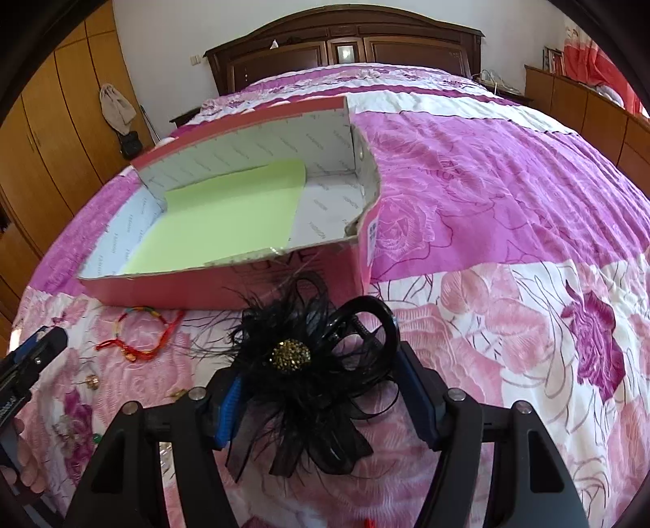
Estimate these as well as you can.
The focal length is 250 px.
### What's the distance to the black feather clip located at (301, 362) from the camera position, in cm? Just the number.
8.6

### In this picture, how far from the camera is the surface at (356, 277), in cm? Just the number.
12.5

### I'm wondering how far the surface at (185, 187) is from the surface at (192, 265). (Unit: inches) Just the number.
5.3

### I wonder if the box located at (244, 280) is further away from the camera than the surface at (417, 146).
No

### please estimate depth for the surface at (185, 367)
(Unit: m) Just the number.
0.135

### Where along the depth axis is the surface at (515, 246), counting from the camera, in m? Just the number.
0.144

